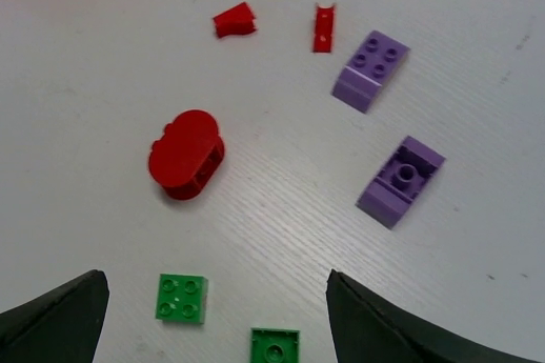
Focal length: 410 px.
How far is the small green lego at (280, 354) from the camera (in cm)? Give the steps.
Actual size ≈ 3.1 cm
Endpoints: (250, 353), (297, 355)
Apparent size = √((297 - 250)² + (355 - 353)²) = 47 px
Depth = focal length · actual size / apparent size = 410 · 3.1 / 47 = 27.0 cm
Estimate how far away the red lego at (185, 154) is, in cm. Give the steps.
Actual size ≈ 6.2 cm
Endpoints: (163, 187), (211, 117)
Apparent size = √((211 - 163)² + (187 - 117)²) = 85 px
Depth = focal length · actual size / apparent size = 410 · 6.2 / 85 = 29.9 cm
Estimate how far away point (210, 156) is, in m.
0.305
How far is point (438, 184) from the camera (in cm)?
29.8
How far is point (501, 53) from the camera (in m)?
0.316
